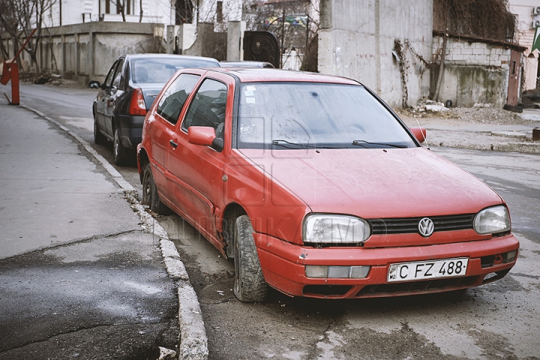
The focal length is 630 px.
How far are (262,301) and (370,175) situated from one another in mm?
1092

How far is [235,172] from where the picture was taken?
430 cm

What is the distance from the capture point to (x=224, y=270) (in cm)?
496

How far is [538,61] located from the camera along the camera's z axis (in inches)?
1475

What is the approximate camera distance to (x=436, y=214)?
375 centimetres

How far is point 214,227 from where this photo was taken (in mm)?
4625

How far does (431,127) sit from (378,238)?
15.5 meters

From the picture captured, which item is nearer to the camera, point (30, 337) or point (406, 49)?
point (30, 337)

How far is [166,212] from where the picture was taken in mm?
6488

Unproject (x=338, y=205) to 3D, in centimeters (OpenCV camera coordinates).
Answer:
(40, 15, 366)

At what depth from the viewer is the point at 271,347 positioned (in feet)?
11.6

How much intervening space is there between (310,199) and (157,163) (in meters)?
2.72

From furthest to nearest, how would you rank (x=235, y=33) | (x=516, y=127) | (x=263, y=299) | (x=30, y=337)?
1. (x=235, y=33)
2. (x=516, y=127)
3. (x=263, y=299)
4. (x=30, y=337)

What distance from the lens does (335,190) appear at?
3.80m

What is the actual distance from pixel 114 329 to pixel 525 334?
2.42 metres

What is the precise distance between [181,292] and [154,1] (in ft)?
154

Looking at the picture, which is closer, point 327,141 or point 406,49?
point 327,141

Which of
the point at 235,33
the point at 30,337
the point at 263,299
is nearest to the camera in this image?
the point at 30,337

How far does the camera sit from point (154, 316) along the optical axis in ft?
12.6

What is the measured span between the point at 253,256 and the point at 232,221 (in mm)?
453

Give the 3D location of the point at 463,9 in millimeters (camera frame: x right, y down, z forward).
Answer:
(7938, -6986, 26000)

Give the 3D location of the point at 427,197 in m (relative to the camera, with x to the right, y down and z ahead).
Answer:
(0.96, 0.11, 3.84)

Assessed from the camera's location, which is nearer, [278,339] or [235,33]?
[278,339]
